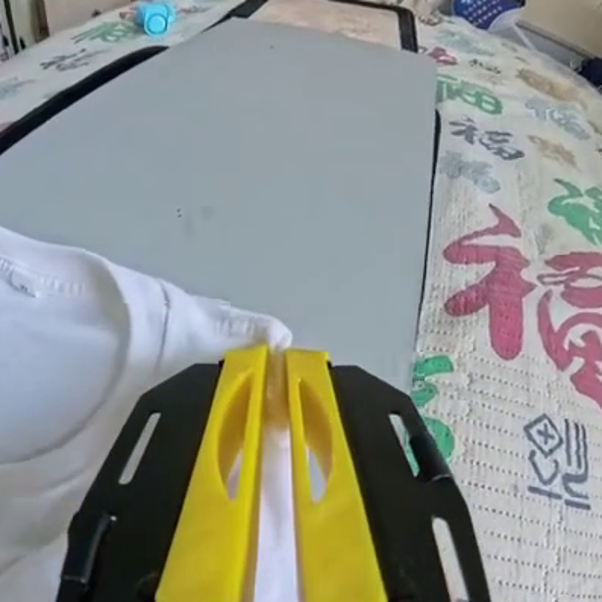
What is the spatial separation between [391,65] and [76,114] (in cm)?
57.8

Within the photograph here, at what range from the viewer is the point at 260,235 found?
36.6cm

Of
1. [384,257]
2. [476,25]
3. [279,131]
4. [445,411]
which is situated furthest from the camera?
[476,25]

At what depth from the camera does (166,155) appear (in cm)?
43.9

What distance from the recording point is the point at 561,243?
44.9cm

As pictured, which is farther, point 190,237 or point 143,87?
point 143,87

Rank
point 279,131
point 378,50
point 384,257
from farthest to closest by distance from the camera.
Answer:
point 378,50, point 279,131, point 384,257

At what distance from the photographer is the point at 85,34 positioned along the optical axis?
2.629 ft

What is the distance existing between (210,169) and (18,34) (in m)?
2.056

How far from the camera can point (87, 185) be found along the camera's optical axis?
15.36 inches

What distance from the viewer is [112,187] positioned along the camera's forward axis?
39.1cm

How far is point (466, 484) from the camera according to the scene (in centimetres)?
24.7

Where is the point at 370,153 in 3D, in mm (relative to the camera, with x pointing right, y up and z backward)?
(83, 175, -494)

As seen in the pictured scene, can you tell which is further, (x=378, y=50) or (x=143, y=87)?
(x=378, y=50)

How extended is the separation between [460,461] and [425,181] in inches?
12.78

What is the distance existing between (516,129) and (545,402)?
55.7 cm

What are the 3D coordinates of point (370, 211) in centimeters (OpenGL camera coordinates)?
(6.8, 8.8, -41.4)

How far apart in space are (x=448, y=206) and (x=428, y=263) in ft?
0.349

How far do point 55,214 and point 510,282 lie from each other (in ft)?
1.407

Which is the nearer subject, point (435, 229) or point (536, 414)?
point (536, 414)

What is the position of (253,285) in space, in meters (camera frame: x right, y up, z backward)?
(-0.036, 0.012, -0.327)

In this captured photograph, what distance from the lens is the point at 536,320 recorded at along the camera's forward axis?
350 mm

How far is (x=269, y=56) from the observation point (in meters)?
0.703
